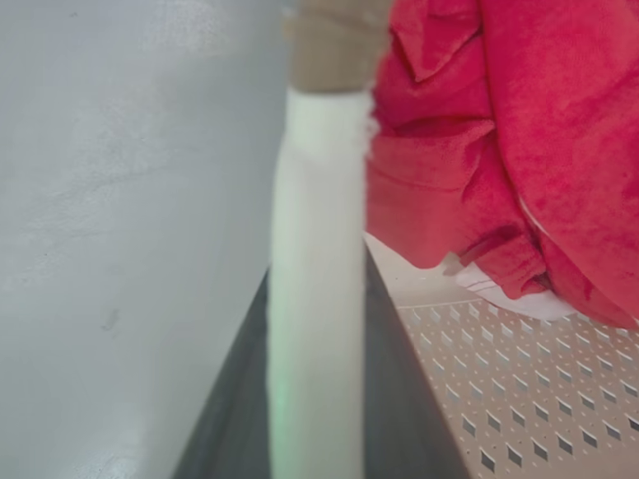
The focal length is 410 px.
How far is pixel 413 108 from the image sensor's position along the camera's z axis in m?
0.186

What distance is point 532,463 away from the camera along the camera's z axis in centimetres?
17.5

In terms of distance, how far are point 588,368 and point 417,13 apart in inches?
7.90

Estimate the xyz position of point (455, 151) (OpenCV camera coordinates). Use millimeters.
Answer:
(61, -39, 175)

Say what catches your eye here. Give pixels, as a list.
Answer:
- white handle (315, 241)

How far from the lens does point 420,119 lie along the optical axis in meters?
0.186

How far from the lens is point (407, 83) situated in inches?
7.15

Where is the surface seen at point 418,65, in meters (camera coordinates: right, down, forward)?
(0.044, -0.078, 0.174)

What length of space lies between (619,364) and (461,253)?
0.108 metres

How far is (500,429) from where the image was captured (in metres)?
0.187

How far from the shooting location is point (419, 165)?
17.9 cm

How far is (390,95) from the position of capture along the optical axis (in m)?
0.183

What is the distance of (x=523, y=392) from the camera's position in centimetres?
20.3
